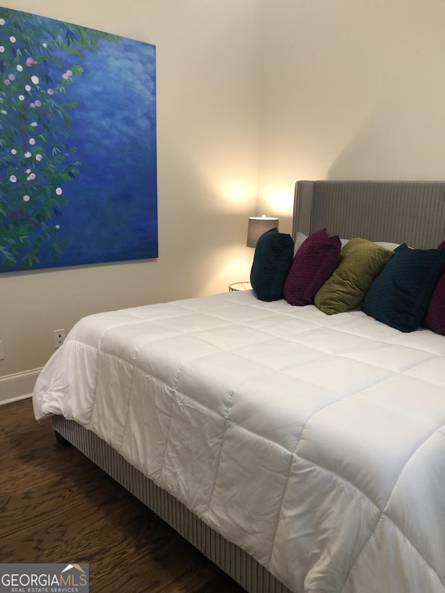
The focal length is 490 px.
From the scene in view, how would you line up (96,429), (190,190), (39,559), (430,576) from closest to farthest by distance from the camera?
1. (430,576)
2. (39,559)
3. (96,429)
4. (190,190)

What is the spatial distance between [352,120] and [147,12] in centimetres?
153

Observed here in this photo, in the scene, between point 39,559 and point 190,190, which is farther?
point 190,190

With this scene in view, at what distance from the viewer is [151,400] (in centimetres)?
179

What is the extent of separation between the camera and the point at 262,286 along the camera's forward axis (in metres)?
2.78

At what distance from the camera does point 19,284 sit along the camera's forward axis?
291 cm

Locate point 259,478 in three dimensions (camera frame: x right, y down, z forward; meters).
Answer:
(0.10, 0.51, 1.38)

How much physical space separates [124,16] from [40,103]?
0.85 metres

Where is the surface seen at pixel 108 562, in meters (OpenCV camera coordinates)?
(-0.39, 0.92, 1.70)

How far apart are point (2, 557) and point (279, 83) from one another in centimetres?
353

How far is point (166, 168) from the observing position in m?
3.51

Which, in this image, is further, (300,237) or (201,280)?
(201,280)

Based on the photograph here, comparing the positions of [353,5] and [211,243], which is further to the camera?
[211,243]

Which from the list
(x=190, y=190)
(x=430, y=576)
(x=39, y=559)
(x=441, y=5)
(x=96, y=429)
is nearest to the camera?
(x=430, y=576)

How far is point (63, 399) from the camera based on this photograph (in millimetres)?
2219

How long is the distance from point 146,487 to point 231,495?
0.54 metres

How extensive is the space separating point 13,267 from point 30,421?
88cm

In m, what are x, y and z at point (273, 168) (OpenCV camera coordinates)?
(0.41, -1.04, 3.98)

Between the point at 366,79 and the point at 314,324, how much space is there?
1890 mm

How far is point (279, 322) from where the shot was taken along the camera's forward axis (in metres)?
2.29

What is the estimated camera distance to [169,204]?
3.57 m

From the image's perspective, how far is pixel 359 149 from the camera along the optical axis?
132 inches

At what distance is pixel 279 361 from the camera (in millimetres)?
1733
